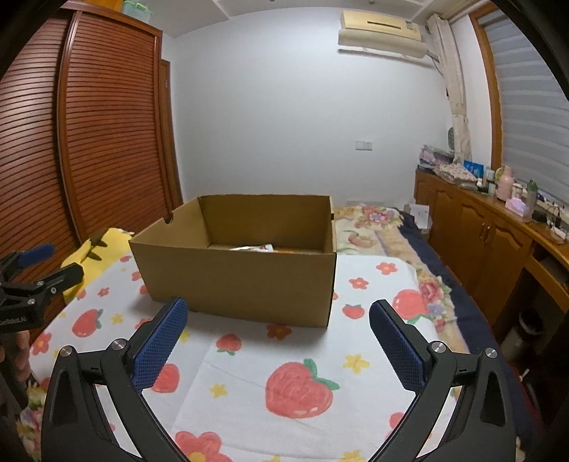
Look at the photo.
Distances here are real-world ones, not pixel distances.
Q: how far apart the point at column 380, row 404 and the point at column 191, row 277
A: 28.7cm
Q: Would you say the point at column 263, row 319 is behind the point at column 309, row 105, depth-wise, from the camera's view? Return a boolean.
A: False
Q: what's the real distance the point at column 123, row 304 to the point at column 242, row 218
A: 31.6cm
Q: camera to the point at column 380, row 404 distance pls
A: 16.4cm
